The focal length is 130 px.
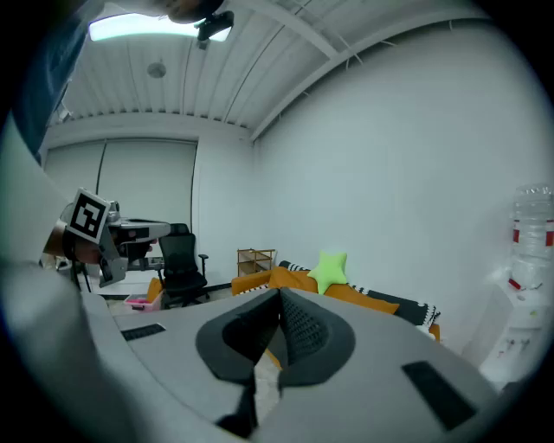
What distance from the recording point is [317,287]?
45.07 inches

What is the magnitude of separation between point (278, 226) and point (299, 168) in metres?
0.872

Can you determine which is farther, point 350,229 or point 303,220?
point 303,220

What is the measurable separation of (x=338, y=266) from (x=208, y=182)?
7.867 feet

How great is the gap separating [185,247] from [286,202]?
182.5cm

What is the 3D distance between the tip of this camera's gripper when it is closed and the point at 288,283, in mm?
1313

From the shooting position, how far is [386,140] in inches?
29.03

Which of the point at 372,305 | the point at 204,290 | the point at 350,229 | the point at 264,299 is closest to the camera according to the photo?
the point at 264,299

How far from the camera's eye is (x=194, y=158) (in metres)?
2.132

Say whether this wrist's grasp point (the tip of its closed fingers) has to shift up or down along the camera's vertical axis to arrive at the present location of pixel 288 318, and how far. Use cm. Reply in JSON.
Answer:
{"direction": "down", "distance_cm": 2.6}

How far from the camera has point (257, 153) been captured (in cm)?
243.6

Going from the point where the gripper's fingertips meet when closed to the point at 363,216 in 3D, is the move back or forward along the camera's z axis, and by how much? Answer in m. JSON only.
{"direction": "forward", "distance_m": 0.855}

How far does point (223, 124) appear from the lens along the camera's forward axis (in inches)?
84.21

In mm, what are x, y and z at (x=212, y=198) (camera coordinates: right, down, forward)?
(-1211, -418, 2250)

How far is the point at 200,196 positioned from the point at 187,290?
1.544 m

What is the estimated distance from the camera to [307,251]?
149.5 cm

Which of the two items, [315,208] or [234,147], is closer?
[315,208]

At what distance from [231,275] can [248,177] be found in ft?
6.635

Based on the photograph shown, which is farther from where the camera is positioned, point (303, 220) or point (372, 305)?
point (303, 220)

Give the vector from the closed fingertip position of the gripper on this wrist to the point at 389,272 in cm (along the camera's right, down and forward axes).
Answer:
(83.6, 33.2, 65.9)

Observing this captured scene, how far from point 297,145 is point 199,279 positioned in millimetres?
2338

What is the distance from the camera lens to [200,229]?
216.2 cm

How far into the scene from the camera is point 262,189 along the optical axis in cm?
230.7

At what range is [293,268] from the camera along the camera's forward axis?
1635 mm

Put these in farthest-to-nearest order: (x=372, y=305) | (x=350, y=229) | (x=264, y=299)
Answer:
(x=350, y=229) > (x=372, y=305) > (x=264, y=299)

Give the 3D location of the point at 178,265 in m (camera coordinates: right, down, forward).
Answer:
(-1.644, 0.726, 1.804)

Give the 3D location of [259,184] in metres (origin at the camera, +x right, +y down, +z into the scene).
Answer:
(-0.361, -0.690, 2.411)
